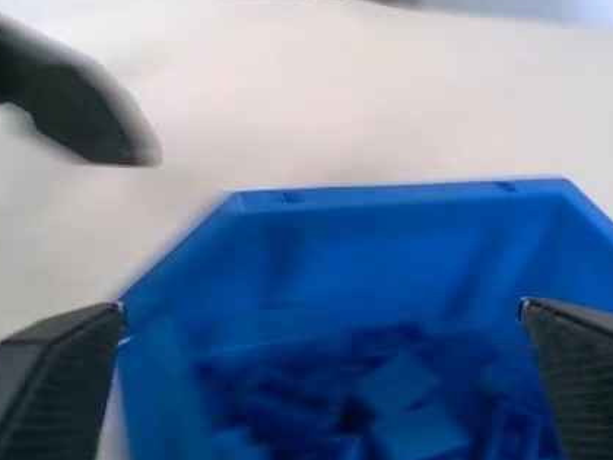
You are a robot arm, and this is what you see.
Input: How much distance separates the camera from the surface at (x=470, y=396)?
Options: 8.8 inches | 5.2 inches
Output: 8.8 inches
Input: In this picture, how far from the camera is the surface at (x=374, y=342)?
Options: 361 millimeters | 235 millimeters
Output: 235 millimeters
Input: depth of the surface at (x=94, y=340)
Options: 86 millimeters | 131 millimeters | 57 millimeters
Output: 86 millimeters
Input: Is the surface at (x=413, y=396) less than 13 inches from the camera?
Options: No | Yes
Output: Yes
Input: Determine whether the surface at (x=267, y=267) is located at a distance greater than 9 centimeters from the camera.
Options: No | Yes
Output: Yes
